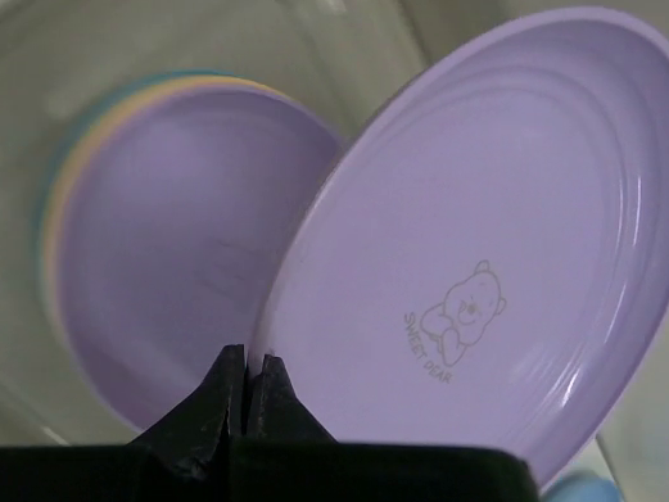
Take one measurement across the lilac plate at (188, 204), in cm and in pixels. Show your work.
True size ≈ 17.6 cm
Edges: (98, 392), (246, 87)
Apparent size = √((246 − 98)² + (392 − 87)²) = 339 px
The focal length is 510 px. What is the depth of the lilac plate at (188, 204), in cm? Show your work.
Distance from the camera = focal length × true size ÷ apparent size = 510 × 17.6 ÷ 339 = 26.5 cm
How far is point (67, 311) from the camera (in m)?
0.245
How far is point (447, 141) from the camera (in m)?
0.148
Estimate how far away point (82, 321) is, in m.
0.250
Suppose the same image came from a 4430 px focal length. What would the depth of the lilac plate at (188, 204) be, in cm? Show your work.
Distance from the camera = focal length × true size ÷ apparent size = 4430 × 17.6 ÷ 339 = 230.0 cm
